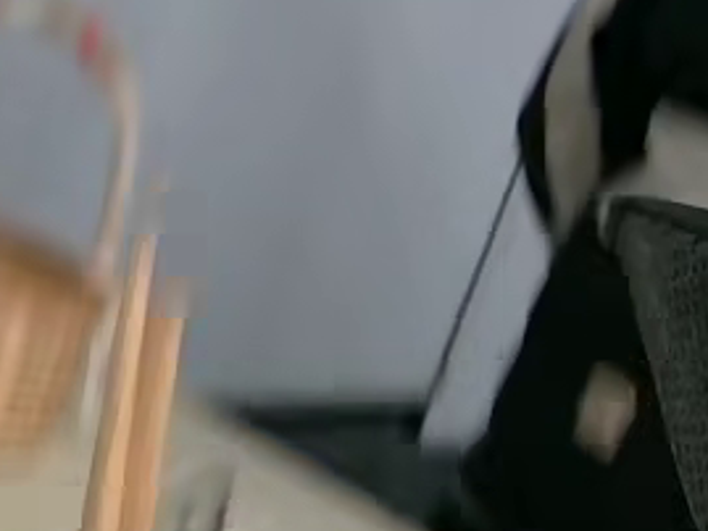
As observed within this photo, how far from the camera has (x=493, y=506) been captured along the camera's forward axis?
88.5 centimetres

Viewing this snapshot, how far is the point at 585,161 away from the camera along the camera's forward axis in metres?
0.90

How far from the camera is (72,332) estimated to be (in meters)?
0.58

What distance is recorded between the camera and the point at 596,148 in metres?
0.90

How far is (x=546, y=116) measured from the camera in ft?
3.00

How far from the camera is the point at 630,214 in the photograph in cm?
11.1

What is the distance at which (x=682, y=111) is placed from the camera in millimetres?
886

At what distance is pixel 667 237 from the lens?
10.4 centimetres
